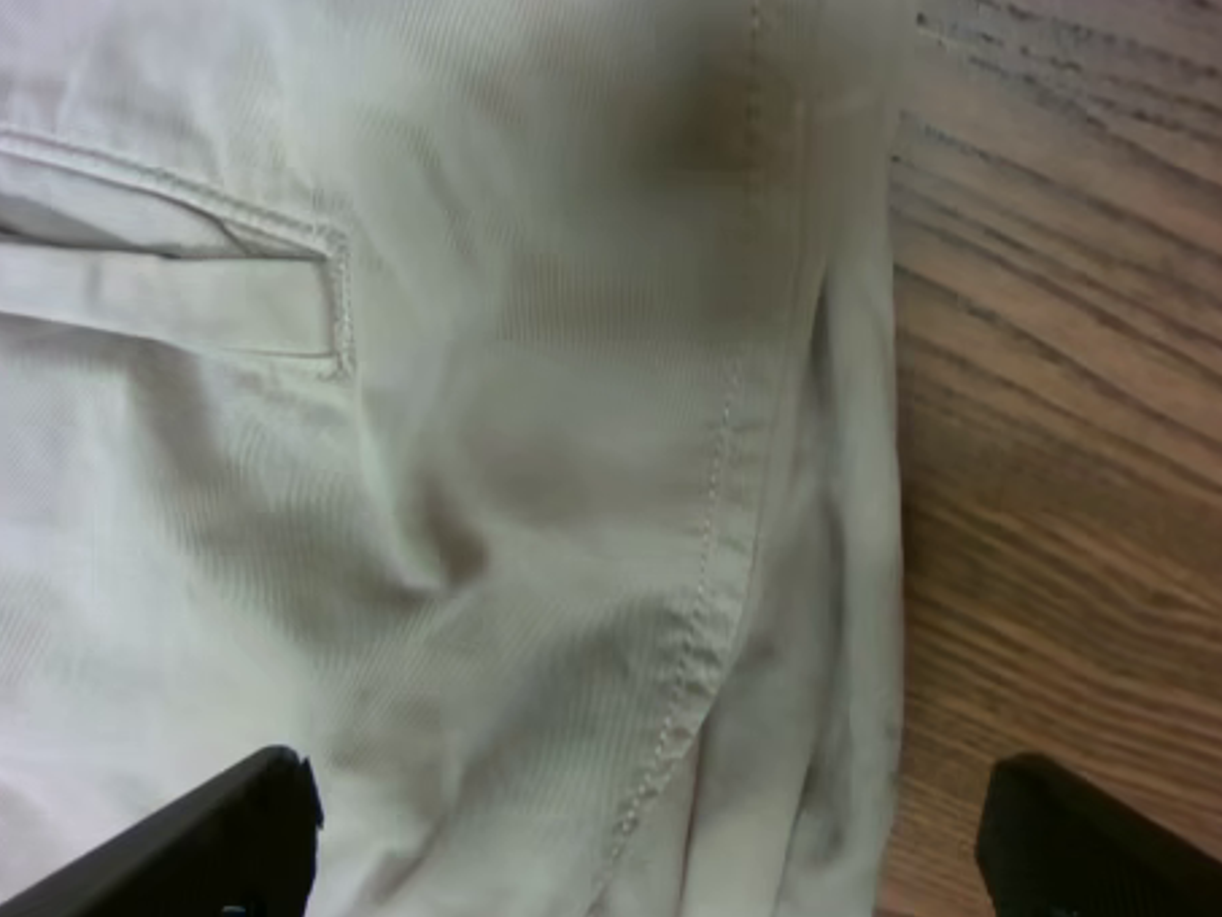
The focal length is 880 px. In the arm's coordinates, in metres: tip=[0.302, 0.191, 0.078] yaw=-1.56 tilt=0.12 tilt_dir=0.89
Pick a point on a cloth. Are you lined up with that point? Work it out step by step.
Cloth: pixel (346, 370)
Going straight down, the gripper lands at: (686, 524)
Offset right in the image ~ -0.065 m
Offset up in the image ~ 0.027 m
Image right, in the arm's axes = (cos(yaw), sin(yaw)) = (cos(-1.56), sin(-1.56)) = (0.011, -1.000)
Image up, in the arm's axes = (-sin(yaw), cos(yaw)) = (1.000, 0.011)
Move = offset right * image right + offset up * image up = -0.065 * (0.011, -1.000) + 0.027 * (1.000, 0.011) = (0.026, 0.065) m
New position = tip + move = (0.302, 0.191) + (0.026, 0.065) = (0.328, 0.256) m
Distance to move = sqrt(0.026**2 + 0.065**2) = 0.070 m
Lined up (within 0.02 m)? 0.070 >= 0.02, so no
